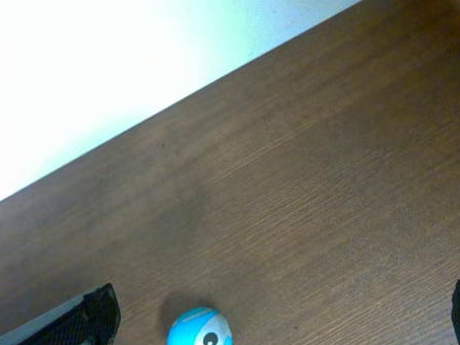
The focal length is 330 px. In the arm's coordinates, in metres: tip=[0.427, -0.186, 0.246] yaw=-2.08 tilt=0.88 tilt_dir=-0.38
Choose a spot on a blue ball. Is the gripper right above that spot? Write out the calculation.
Blue ball: at (199, 341)
Where the gripper would land: (318, 325)
Offset right in the image ~ -0.100 m
Offset up in the image ~ -0.014 m
Image right, in the arm's axes = (cos(yaw), sin(yaw)) = (cos(-2.08), sin(-2.08)) = (-0.487, -0.873)
Image up, in the arm's axes = (-sin(yaw), cos(yaw)) = (0.873, -0.487)
Move = offset right * image right + offset up * image up = -0.100 * (-0.487, -0.873) + (-0.014) * (0.873, -0.487) = (0.036, 0.094) m
New position = tip + move = (0.427, -0.186) + (0.036, 0.094) = (0.463, -0.092) m
Length of the move = sqrt(0.036**2 + 0.094**2) = 0.101 m
Lined up (within 0.02 m)? 0.101 >= 0.02, so no
